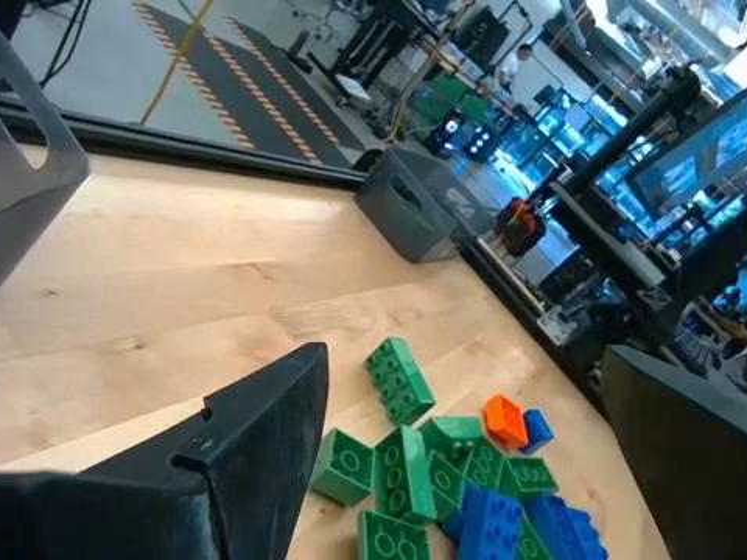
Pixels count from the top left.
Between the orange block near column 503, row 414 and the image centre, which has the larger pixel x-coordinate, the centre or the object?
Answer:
The object
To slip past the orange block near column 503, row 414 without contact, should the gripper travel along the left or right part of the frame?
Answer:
Left
